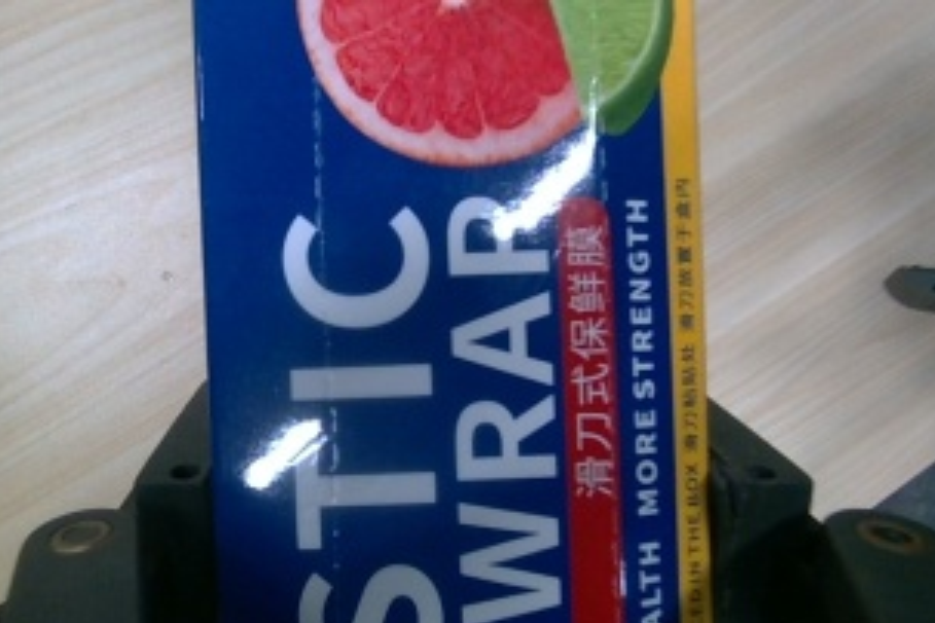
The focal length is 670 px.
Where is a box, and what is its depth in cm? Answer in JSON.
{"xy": [452, 177], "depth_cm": 6.9}
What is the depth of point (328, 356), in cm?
6.9
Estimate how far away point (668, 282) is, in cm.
6.9
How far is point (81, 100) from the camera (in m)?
0.211
